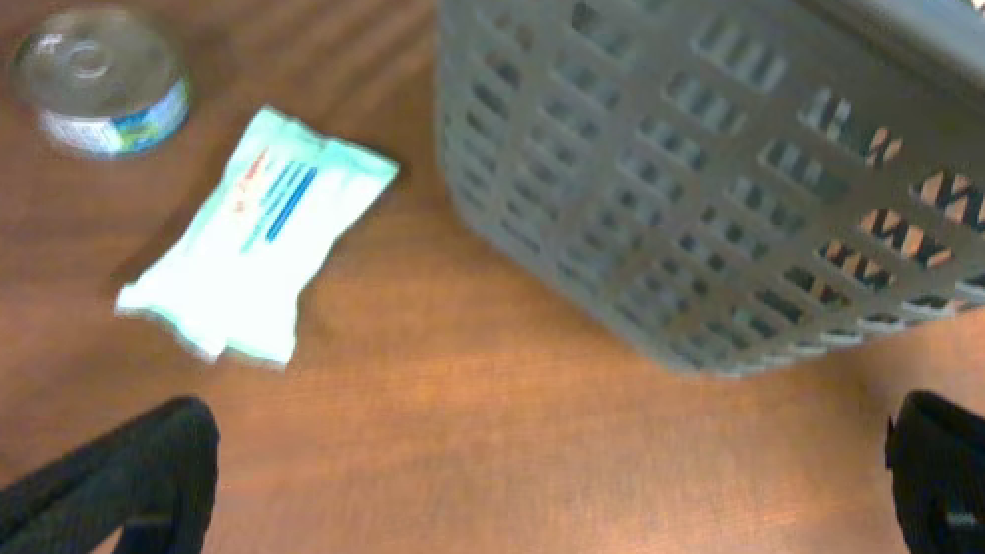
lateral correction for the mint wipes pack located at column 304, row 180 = Left
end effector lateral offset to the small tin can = Left 0.250 metres
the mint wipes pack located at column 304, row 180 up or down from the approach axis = Down
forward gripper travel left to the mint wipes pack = 0.240 metres
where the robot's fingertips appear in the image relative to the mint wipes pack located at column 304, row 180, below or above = Below
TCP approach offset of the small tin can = 0.262 metres
